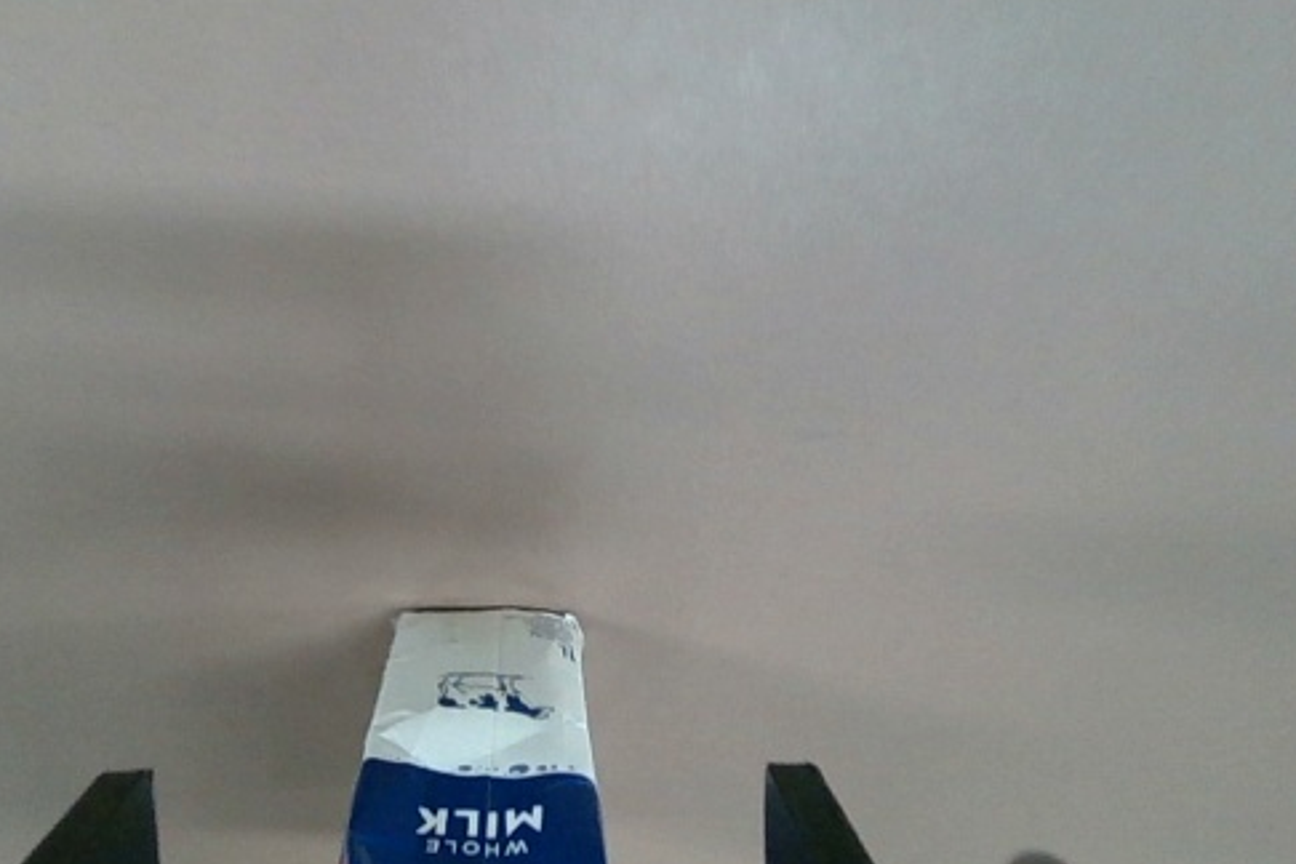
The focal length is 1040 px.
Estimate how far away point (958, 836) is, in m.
0.44
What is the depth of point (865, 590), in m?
0.41
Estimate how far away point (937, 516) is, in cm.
40.2
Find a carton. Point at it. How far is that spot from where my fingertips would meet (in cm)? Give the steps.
Where the fingertips would meet: at (461, 782), depth ≈ 16.4 cm
Carton: at (476, 833), depth ≈ 25.3 cm
Forward = object depth - fingertip depth = 25.3 - 16.4 = 8.9 cm
Right of the fingertips ≈ -0.2 cm
Down from the fingertips ≈ 4.5 cm
Straight-line distance = √(forward² + right² + down²) = √(8.9² + (-0.2)² + 4.5²) = 10.0 cm
